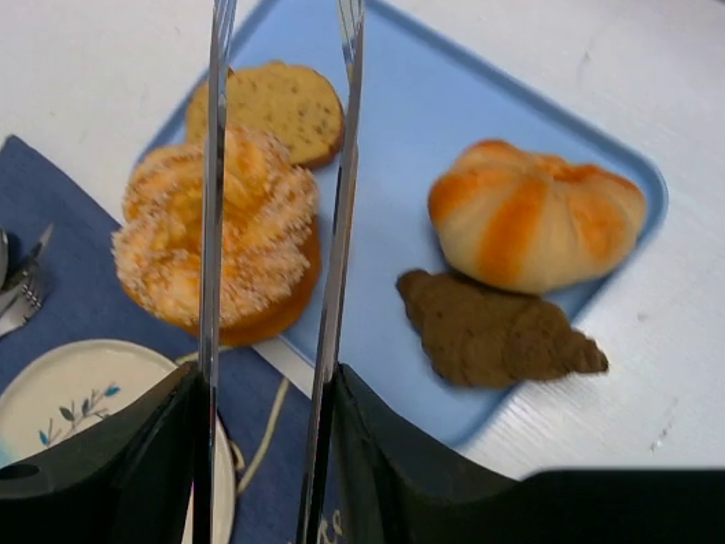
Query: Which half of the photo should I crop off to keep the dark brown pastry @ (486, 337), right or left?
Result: left
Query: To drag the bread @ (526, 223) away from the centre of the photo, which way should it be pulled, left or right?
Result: right
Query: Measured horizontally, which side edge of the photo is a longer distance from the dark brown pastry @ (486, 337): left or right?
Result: left
